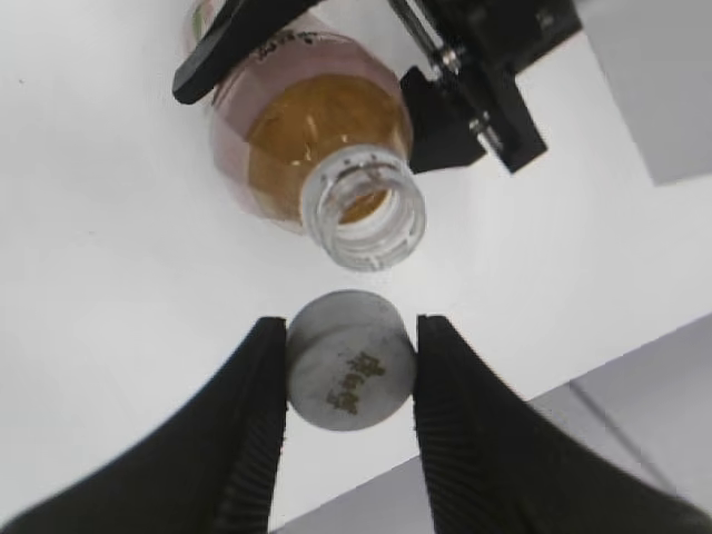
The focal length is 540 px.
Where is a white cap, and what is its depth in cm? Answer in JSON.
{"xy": [349, 375], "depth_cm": 12.0}
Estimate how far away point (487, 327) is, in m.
0.49
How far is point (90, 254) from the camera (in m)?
0.33
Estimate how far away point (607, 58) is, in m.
0.12
